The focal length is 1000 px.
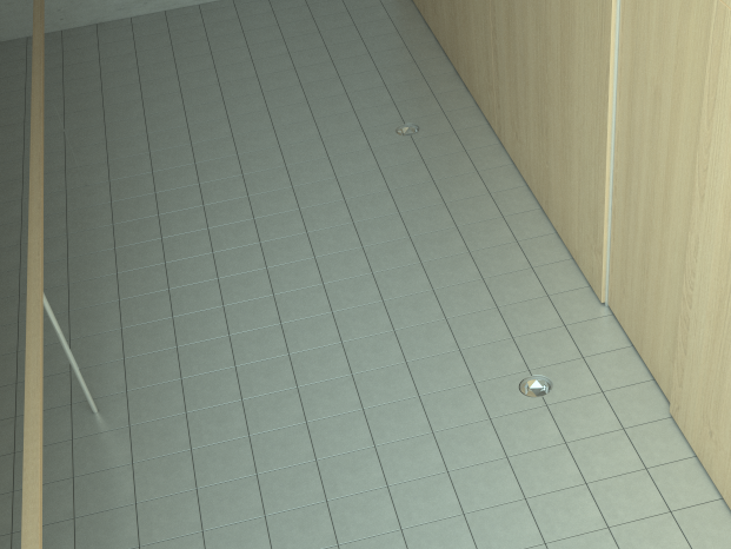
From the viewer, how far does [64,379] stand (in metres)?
6.28

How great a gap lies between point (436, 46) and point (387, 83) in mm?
719

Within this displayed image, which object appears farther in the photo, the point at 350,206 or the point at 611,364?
the point at 350,206

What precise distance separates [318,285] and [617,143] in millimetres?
2122

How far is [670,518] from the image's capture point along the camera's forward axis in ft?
15.3

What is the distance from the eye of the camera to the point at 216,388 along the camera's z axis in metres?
6.01

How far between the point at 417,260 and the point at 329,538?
8.00 ft

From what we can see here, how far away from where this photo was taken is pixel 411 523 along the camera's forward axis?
16.0 ft

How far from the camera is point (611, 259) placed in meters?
5.96

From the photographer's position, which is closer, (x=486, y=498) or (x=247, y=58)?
(x=486, y=498)

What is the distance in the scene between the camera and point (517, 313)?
622cm

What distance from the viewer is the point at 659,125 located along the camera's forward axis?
16.3 feet

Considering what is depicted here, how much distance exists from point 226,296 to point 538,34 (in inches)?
96.3

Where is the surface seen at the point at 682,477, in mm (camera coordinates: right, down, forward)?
(1579, 958, 4877)

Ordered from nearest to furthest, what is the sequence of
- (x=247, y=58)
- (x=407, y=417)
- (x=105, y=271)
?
(x=407, y=417) < (x=105, y=271) < (x=247, y=58)

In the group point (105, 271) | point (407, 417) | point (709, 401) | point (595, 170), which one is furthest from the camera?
point (105, 271)

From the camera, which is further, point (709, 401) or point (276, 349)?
point (276, 349)

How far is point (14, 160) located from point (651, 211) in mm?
5445

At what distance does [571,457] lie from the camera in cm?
511

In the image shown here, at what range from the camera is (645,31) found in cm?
501

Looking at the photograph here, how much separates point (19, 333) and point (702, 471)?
14.2 ft

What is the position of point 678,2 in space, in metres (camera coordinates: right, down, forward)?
(1.31, -1.08, 4.61)

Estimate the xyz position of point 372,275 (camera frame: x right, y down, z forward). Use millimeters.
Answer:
(47, 13, 6770)
